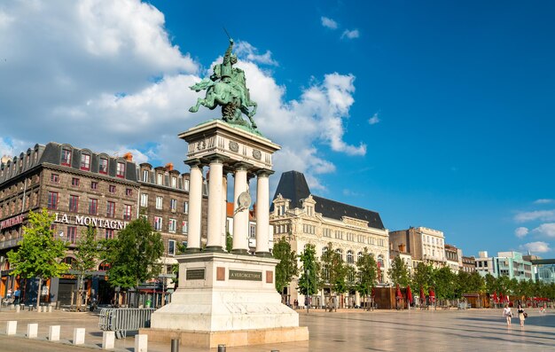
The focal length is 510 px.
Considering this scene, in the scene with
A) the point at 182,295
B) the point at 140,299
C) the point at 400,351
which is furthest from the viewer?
the point at 140,299

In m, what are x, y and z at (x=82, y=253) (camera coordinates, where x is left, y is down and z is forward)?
(21.32, 8.41, 56.00)

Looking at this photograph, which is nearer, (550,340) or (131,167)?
(550,340)

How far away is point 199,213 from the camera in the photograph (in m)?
23.8

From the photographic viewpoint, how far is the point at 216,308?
20812 mm

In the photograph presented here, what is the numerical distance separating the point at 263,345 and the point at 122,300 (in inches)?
2072

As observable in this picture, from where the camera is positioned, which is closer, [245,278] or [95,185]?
[245,278]

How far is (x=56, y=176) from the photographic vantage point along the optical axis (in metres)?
64.4

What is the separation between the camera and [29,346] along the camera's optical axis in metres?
19.3

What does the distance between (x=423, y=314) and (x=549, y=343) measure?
157ft

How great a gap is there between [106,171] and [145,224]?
69.7 feet

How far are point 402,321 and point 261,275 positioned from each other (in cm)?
2643

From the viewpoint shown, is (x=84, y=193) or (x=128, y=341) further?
(x=84, y=193)

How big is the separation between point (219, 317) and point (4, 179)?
6592 centimetres

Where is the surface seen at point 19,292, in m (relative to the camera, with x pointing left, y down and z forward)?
(29.27, 13.15, 58.16)

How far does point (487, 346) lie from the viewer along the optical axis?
22.2 metres

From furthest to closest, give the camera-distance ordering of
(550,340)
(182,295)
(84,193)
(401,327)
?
1. (84,193)
2. (401,327)
3. (550,340)
4. (182,295)

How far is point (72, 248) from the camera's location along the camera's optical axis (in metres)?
63.9

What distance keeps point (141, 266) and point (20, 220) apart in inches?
948

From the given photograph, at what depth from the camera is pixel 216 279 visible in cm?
2170

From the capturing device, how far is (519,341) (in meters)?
25.4

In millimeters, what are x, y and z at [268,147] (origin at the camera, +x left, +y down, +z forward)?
(471, -1436, 26000)

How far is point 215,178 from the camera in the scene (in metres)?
23.0
